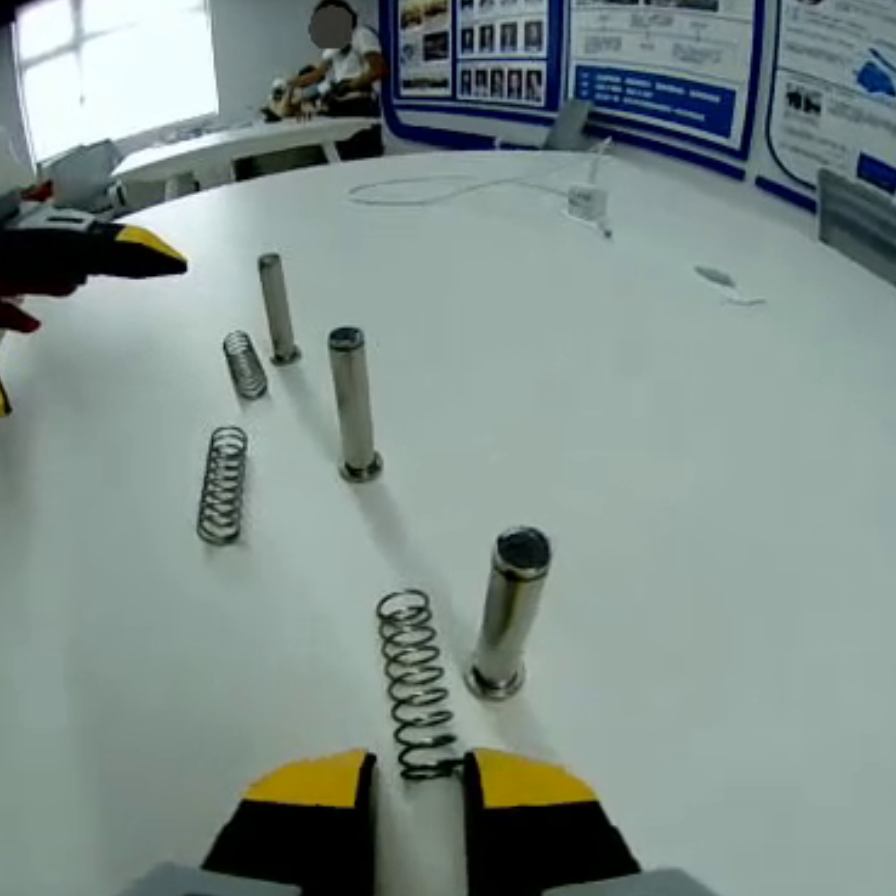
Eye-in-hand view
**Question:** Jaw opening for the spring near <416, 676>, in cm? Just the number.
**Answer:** 1.6

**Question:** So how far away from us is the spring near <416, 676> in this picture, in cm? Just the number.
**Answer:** 13.9

